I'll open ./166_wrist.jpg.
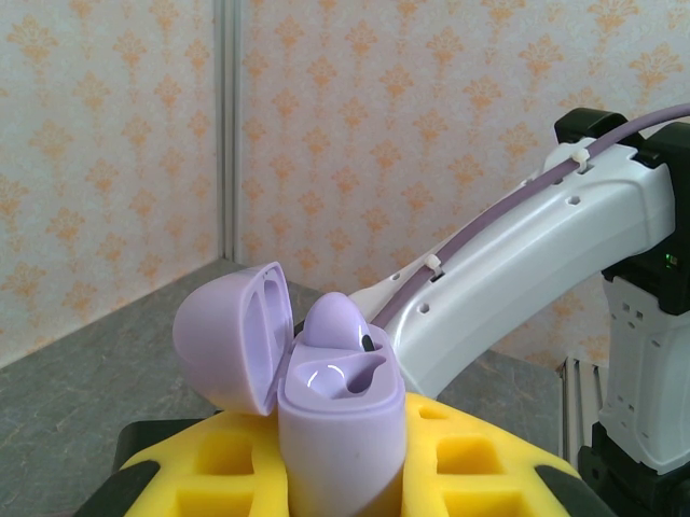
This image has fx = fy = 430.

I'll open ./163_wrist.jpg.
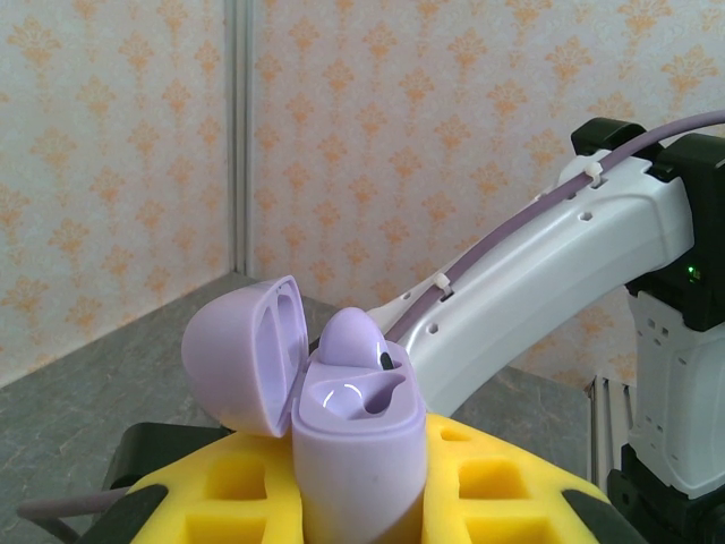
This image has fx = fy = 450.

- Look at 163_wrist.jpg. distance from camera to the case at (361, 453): 6 cm.
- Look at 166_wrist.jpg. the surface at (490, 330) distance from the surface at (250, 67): 75 cm.
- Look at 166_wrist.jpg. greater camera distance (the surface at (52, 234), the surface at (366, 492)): The surface at (52, 234).
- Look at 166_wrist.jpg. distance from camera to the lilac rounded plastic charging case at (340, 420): 6 cm.
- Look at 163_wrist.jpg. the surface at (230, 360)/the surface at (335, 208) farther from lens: The surface at (335, 208).
